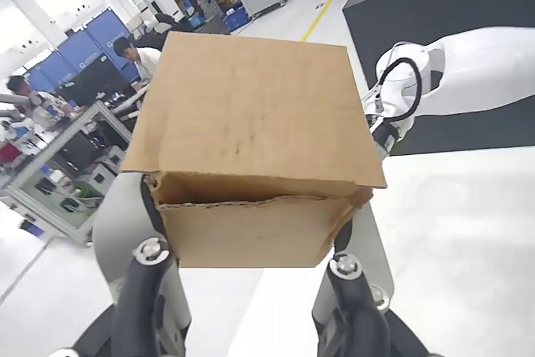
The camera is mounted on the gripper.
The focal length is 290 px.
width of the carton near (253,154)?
8.5 cm

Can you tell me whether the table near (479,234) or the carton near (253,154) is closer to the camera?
the carton

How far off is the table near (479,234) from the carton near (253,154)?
61.8 cm

